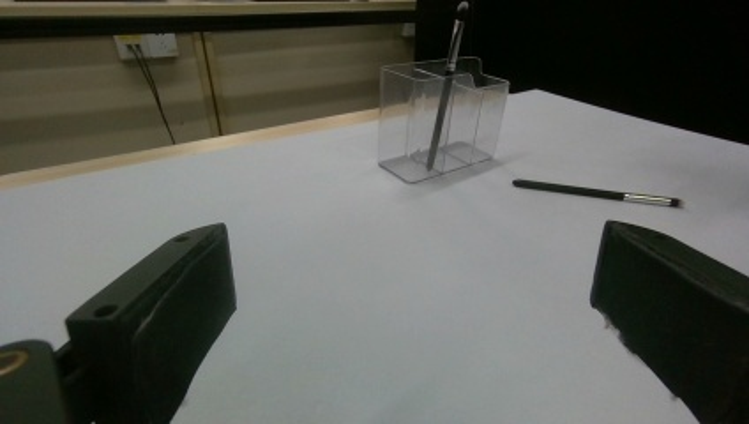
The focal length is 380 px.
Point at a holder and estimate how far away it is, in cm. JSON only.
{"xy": [414, 83], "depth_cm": 33.1}
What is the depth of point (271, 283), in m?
0.252
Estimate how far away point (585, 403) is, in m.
0.187
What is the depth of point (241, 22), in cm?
100.5
